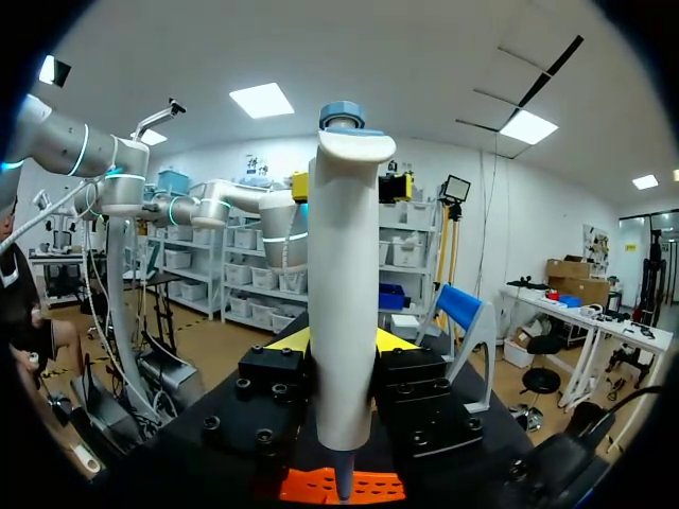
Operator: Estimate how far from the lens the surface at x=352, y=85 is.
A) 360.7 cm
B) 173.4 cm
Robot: B)
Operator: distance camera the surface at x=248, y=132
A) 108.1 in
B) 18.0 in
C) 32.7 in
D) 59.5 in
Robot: A)
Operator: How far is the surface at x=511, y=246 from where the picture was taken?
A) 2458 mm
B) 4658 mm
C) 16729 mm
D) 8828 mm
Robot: A)
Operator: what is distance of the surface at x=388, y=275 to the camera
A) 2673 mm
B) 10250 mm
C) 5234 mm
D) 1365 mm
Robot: A)
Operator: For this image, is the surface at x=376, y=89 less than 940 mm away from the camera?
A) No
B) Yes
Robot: A)
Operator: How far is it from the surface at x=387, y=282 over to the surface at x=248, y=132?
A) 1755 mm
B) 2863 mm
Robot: B)
